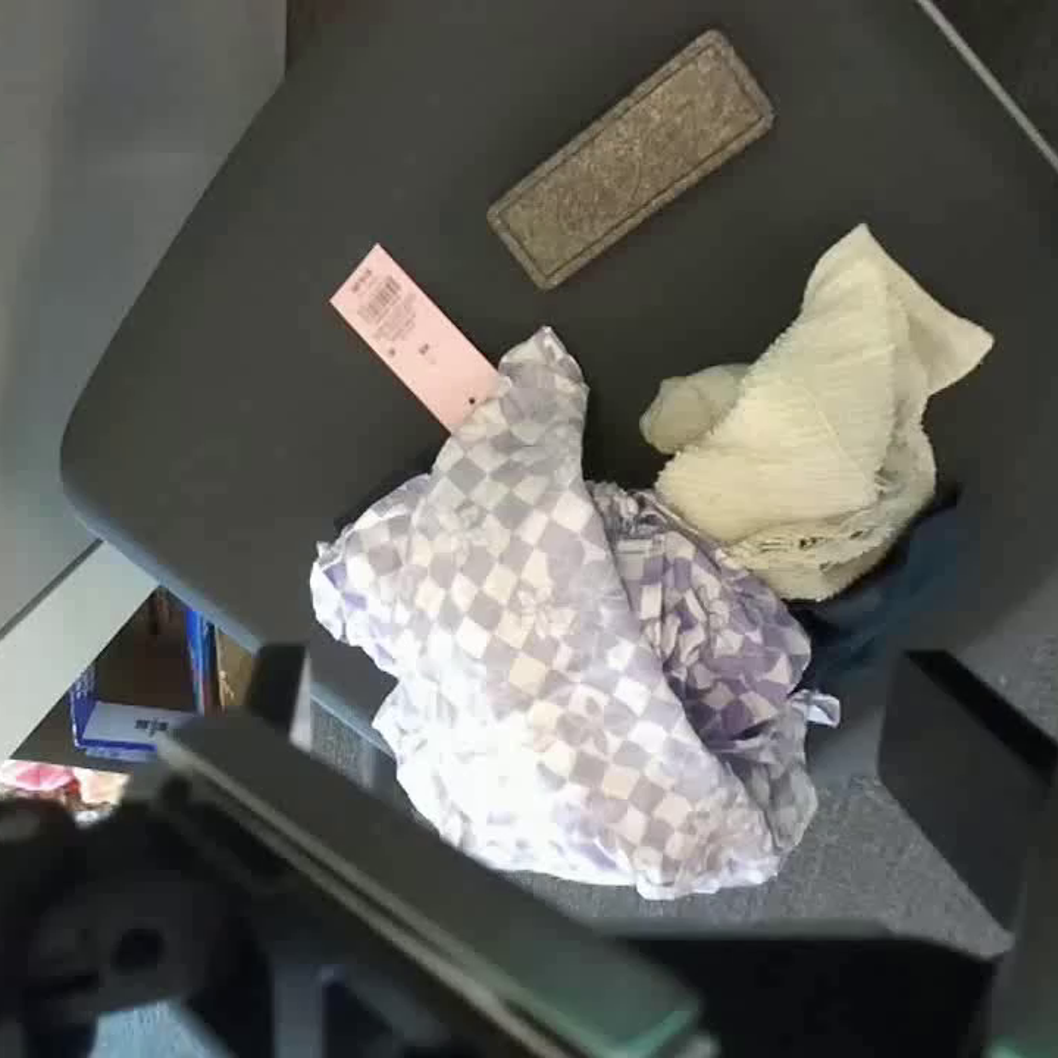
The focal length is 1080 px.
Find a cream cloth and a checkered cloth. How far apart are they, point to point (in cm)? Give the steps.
Cream cloth: pixel (794, 438), depth ≈ 48.2 cm
Checkered cloth: pixel (591, 717), depth ≈ 49.9 cm
Difference across the image ≈ 15.5 cm
Depth difference = 49.9 − 48.2 = 1.7 cm
Distance = √(difference across the image² + depth difference²) = √(15.5² + 1.7²) = 15.6 cm
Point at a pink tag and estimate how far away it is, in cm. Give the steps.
Position in the image: (382, 303)
Edges: (386, 363), (441, 311)
Span in the image = √((441 − 386)² + (363 − 311)²) = 76 px
Physical span ≈ 4.0 cm
Depth = focal length × physical span / span in the image = 1080 × 4.0 / 76 = 56.8 cm
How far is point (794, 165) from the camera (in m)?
0.49
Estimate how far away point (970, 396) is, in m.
0.52
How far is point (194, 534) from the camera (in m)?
0.67
